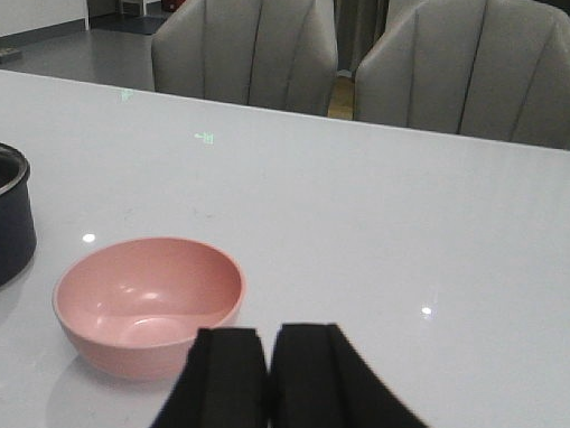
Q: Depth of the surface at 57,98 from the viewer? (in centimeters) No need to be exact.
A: approximately 95 cm
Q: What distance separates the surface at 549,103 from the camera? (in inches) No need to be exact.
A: approximately 44 in
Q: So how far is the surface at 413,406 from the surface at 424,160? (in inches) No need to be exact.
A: approximately 18 in
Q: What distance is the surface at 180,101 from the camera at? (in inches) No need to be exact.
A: approximately 38 in
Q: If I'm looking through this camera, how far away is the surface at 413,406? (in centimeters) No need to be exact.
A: approximately 39 cm
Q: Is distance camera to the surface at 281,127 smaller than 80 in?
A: yes
